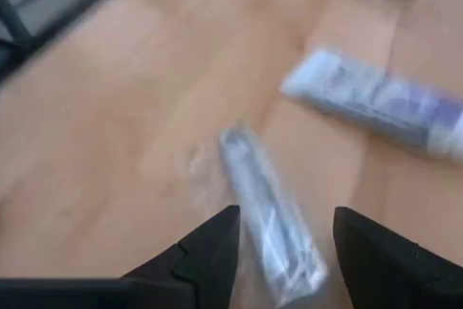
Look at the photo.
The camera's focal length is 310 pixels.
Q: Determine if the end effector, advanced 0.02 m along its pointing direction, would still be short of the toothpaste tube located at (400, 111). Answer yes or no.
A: yes
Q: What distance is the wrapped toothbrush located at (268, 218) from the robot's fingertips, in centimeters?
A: About 0.9 cm.
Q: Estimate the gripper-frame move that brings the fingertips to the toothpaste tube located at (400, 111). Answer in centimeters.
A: 4.7 cm to the right, 3.1 cm up, 3.4 cm forward.
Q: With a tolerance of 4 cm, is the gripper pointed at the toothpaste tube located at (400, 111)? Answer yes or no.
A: no
